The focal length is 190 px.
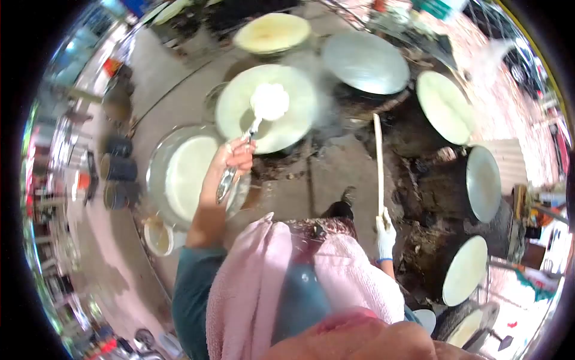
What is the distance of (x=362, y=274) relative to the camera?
203mm

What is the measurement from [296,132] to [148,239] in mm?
1112

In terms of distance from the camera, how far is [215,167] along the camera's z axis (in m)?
0.326

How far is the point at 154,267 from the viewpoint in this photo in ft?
4.695

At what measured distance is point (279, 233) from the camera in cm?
27.9

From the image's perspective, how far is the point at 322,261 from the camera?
249 mm

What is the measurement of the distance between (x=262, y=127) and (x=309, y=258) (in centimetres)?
46.6

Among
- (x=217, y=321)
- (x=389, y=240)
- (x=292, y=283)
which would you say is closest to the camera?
(x=217, y=321)

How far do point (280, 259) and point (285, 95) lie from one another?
0.394 m

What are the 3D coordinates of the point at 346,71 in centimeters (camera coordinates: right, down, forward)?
(18.6, -49.5, 62.8)

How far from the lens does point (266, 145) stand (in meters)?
0.603

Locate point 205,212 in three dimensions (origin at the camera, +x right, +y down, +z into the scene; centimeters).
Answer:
(-19.1, 4.1, 32.9)

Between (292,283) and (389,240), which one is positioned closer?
(292,283)

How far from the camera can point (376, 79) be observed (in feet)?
2.033

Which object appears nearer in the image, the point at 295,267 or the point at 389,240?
the point at 295,267

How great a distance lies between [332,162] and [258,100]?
101.8 cm

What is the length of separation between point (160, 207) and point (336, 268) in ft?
2.860

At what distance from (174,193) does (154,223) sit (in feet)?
0.901

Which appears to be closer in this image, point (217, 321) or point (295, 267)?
point (217, 321)

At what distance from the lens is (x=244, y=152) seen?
0.340 metres

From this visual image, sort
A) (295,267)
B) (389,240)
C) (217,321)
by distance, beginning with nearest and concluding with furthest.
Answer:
(217,321) → (295,267) → (389,240)

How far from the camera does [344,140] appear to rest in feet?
4.432

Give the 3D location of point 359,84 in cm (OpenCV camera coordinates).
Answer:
(23.3, -43.0, 62.2)
